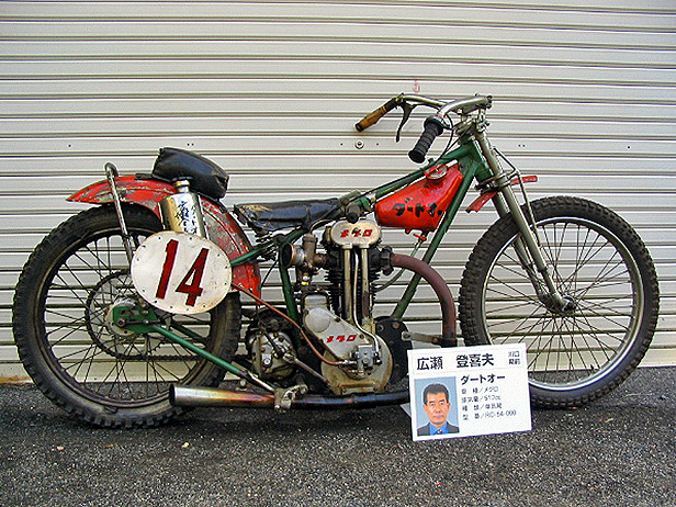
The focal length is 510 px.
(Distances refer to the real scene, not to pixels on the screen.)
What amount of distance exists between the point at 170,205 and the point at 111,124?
3.44 feet

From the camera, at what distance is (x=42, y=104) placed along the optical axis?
9.00 ft

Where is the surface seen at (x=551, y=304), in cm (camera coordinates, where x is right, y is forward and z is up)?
(97, 235, -23)

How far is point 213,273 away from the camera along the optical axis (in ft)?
6.66

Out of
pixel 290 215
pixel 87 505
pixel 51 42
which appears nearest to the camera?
pixel 87 505

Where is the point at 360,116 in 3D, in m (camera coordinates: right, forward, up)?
(0.13, 2.87, 0.76)

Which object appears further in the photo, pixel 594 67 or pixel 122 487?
pixel 594 67

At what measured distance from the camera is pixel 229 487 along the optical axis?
1.71 metres

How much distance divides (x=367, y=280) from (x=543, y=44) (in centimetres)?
186

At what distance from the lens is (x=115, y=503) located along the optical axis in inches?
64.0

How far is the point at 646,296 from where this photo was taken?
2.44m

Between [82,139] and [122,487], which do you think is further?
[82,139]

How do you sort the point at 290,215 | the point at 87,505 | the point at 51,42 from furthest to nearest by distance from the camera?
the point at 51,42, the point at 290,215, the point at 87,505

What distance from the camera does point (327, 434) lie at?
2134 mm

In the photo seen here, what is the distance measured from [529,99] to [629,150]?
2.19 ft

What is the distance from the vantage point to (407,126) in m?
2.87

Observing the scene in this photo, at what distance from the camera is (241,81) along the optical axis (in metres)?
2.80

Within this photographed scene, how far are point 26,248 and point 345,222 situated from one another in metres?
1.84

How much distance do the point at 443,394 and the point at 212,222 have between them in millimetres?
1186

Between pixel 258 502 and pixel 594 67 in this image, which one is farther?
pixel 594 67

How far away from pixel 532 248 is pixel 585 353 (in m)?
1.06

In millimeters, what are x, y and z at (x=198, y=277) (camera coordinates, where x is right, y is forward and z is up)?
(-552, 2017, -93)

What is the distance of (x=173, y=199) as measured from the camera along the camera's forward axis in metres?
2.05
